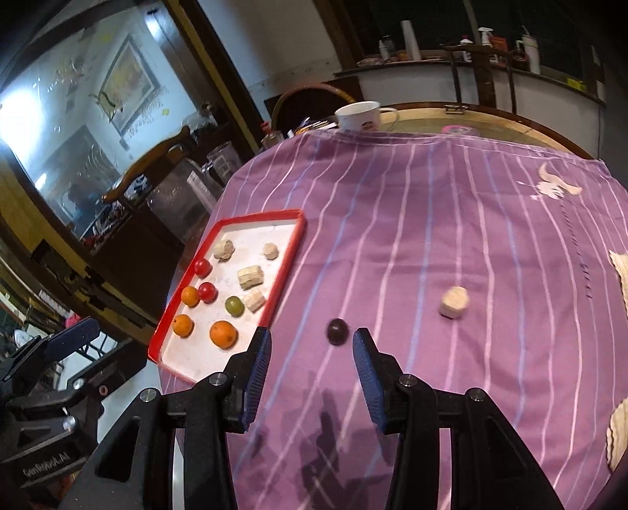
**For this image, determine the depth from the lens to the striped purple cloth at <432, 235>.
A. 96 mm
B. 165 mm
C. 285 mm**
C

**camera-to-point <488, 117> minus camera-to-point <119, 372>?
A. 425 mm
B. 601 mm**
A

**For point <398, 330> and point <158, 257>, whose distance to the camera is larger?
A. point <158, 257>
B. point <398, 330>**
A

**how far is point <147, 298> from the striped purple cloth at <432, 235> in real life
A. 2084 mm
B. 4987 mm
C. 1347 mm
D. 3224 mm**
C

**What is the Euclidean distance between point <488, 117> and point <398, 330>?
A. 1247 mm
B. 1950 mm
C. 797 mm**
C

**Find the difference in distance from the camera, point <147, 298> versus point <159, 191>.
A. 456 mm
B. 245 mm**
A

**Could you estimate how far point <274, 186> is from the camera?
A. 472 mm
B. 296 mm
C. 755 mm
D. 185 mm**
A

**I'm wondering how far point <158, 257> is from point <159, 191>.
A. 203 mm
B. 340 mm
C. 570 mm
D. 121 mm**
C

